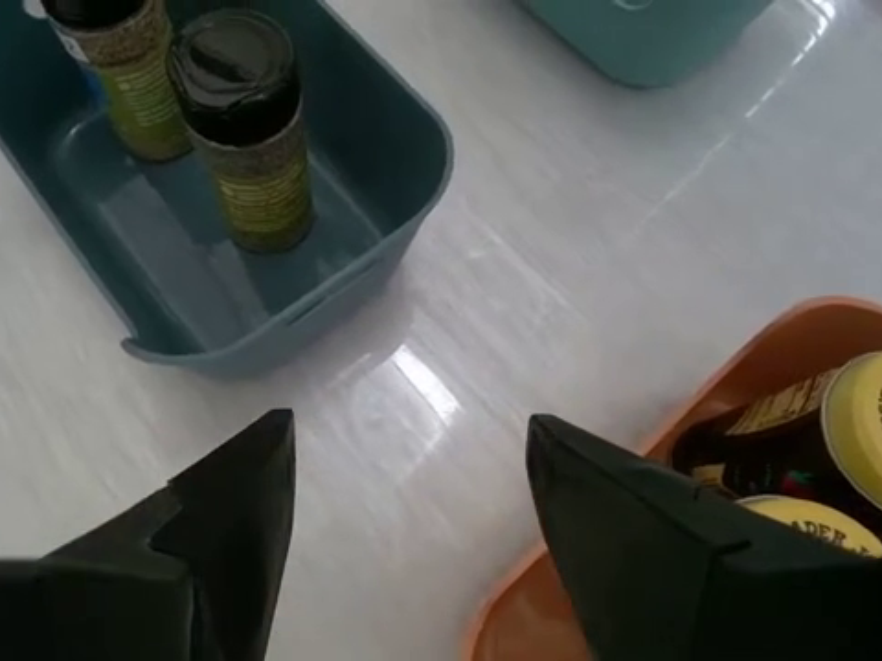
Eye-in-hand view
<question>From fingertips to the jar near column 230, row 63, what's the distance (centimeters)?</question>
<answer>15.8cm.</answer>
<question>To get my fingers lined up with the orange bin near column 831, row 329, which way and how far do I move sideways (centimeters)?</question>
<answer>Right: 16.0cm.</answer>
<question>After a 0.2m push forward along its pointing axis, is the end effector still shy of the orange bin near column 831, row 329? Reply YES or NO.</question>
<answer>NO.</answer>
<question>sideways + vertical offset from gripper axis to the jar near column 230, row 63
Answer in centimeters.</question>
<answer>Left: 5.5cm; up: 7.1cm.</answer>
